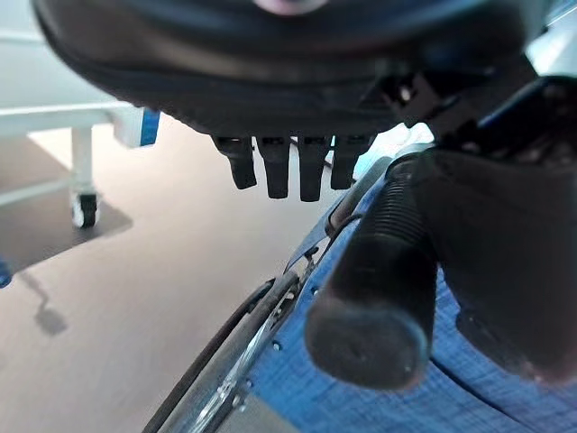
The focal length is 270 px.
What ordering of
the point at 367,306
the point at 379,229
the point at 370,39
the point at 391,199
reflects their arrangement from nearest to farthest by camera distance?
the point at 370,39, the point at 367,306, the point at 379,229, the point at 391,199

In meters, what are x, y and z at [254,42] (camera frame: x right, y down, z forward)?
(-0.008, -0.031, 0.046)

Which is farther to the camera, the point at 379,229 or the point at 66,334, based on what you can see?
the point at 66,334

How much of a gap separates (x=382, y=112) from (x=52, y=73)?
21.63 inches

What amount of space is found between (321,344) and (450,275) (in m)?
0.037

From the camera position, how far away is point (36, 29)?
36.3cm

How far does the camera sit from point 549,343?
5.7cm

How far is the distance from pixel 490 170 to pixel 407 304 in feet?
0.116

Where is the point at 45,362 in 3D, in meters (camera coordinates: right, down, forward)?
(-0.485, 0.258, 0.512)

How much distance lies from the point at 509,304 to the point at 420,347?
2.1 centimetres

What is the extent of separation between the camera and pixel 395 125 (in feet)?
0.234

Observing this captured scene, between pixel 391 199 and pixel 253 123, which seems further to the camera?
pixel 391 199

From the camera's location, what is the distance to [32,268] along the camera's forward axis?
2.062 ft

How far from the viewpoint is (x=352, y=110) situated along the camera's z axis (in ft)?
0.211

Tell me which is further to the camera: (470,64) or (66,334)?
(66,334)

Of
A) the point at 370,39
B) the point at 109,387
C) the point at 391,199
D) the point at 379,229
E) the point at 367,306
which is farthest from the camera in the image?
the point at 109,387

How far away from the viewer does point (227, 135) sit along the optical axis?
8.5cm

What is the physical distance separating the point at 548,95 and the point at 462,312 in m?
0.052

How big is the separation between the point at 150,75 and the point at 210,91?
11mm

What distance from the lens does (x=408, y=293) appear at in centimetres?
6.9

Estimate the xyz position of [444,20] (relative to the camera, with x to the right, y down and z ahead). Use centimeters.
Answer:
(2.3, -3.2, 4.3)

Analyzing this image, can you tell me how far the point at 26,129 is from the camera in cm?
39.8

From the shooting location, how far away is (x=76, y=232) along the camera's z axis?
29.97 inches
